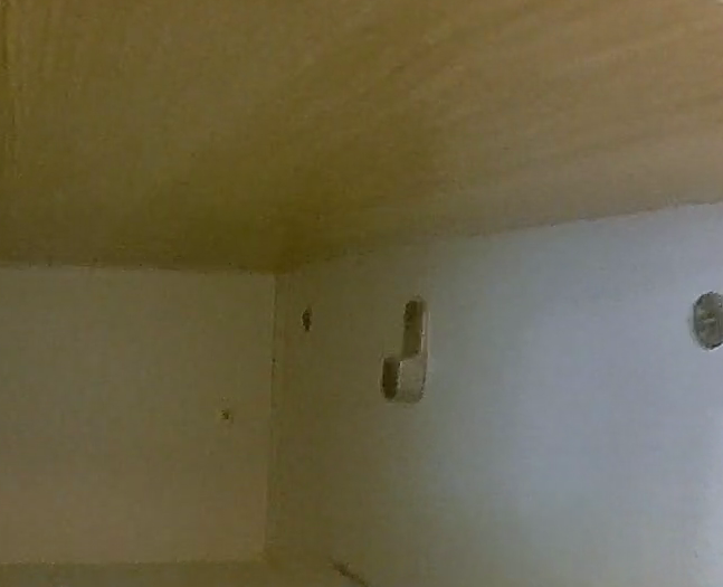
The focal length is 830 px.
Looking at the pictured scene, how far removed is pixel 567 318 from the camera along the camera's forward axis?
0.892 feet

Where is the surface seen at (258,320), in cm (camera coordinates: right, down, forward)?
(-6.6, 1.7, 53.4)

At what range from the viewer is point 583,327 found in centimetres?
26.4

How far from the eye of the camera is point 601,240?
257mm

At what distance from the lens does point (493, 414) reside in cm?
31.0

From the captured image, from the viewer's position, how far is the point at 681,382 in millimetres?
224

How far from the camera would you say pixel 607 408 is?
0.251m

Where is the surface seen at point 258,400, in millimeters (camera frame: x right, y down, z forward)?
(-66, 68, 528)

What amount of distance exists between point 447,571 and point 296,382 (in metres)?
0.188

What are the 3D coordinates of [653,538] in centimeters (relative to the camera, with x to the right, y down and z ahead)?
(8.7, 6.8, 22.6)

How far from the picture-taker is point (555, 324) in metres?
0.278

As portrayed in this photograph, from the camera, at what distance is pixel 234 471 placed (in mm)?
517

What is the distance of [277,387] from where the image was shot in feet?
1.704
